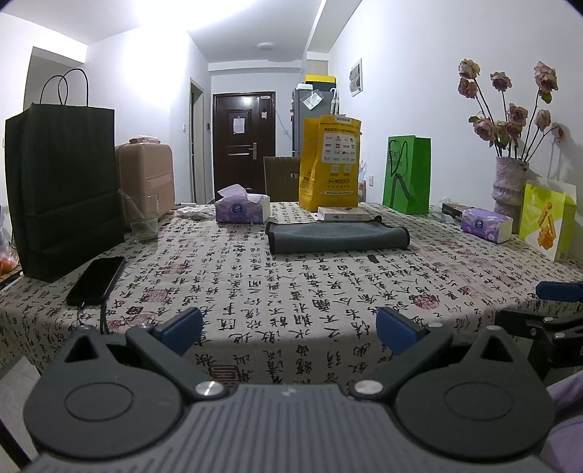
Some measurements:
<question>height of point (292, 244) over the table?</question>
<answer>approx. 1.7 cm</answer>
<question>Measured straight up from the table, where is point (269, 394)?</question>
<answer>approx. 13.2 cm</answer>
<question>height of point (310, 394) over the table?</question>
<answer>approx. 13.2 cm</answer>
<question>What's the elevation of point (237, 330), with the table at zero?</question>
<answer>approx. 0.0 cm</answer>
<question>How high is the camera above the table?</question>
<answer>approx. 18.4 cm</answer>
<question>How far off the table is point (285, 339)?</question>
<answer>approx. 0.0 cm</answer>
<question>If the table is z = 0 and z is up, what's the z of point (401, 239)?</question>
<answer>approx. 1.8 cm</answer>
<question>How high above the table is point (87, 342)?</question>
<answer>approx. 12.7 cm</answer>
